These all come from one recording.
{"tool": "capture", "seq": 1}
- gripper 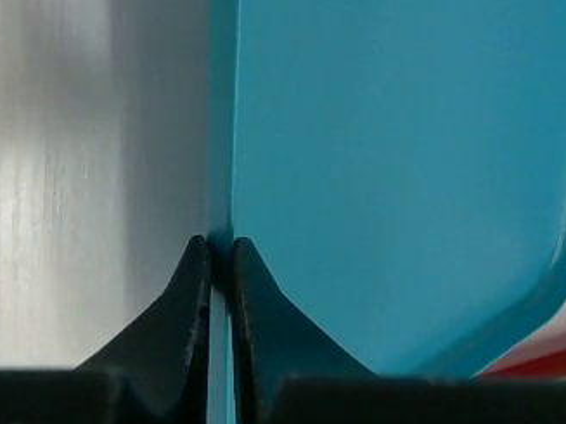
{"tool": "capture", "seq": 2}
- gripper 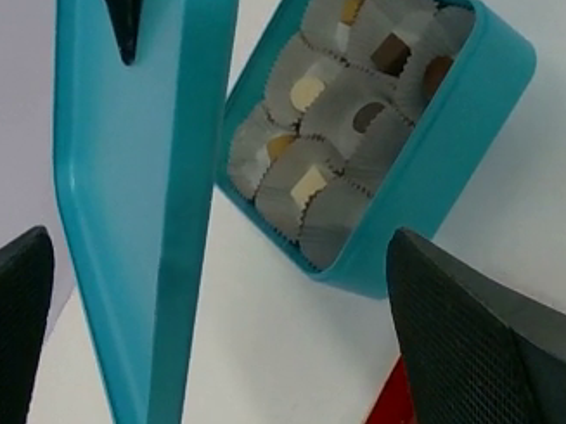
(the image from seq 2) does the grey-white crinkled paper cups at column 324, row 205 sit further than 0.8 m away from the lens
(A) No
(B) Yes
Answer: A
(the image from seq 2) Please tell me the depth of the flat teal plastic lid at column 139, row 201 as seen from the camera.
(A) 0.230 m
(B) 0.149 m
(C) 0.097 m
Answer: A
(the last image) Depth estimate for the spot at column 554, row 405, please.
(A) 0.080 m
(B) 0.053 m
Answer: A
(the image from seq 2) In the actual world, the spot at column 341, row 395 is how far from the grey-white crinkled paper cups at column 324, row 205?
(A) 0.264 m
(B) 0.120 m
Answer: B
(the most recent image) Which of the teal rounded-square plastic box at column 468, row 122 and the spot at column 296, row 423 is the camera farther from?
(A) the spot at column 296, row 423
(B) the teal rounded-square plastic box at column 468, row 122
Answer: A
